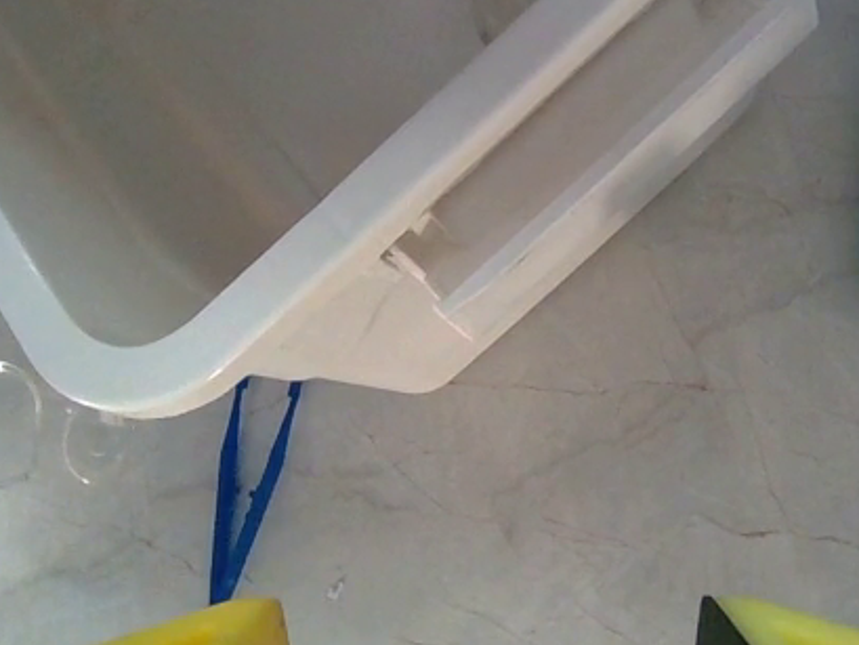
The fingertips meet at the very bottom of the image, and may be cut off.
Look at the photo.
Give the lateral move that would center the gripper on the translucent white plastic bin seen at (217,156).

12 centimetres left or so.

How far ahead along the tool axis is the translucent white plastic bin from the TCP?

Approx. 30 centimetres.

